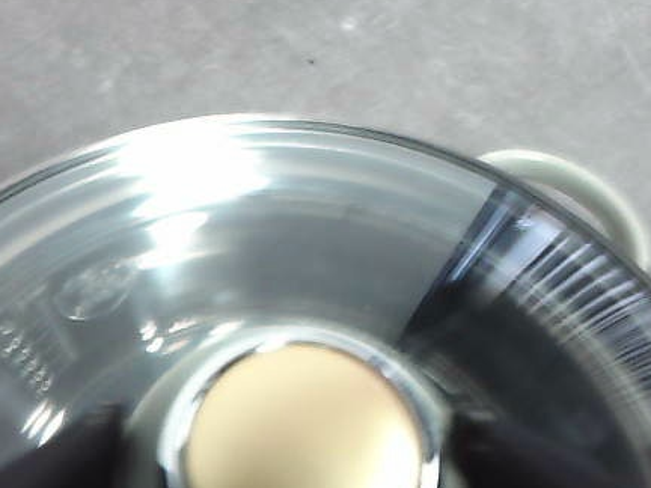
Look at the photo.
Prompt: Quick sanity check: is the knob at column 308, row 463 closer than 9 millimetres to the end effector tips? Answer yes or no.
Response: No

